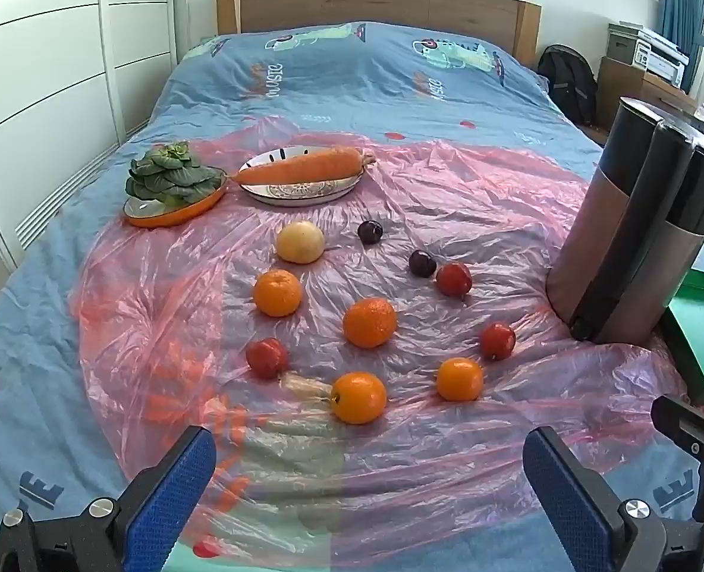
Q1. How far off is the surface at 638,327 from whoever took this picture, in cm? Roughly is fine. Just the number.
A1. 29

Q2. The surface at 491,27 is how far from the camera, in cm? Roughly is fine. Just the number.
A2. 137

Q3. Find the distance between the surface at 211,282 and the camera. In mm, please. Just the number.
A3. 358

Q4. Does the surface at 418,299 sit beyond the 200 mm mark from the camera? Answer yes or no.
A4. yes

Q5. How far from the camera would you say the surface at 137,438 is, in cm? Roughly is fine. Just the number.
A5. 23

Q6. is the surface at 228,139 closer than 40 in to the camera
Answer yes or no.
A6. yes

